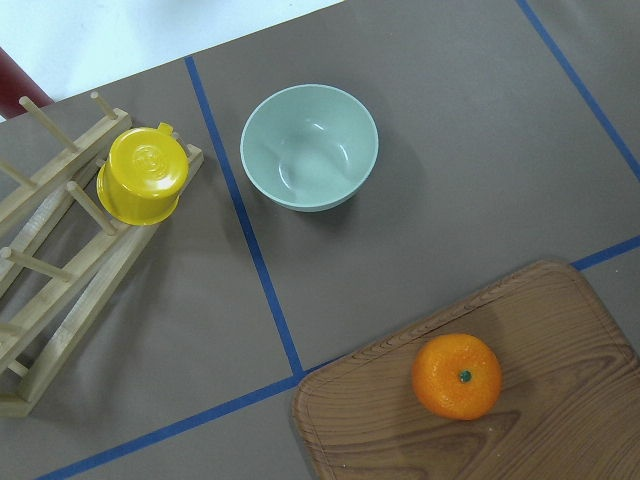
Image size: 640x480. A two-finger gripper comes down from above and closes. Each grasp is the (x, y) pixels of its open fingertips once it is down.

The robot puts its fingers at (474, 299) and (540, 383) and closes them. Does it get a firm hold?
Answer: No

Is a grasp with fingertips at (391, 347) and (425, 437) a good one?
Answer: No

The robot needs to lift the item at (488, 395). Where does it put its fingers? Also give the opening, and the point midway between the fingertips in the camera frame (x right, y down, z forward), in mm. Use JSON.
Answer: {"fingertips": [[436, 326], [471, 431]], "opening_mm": 90, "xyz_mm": [114, 115, 398]}

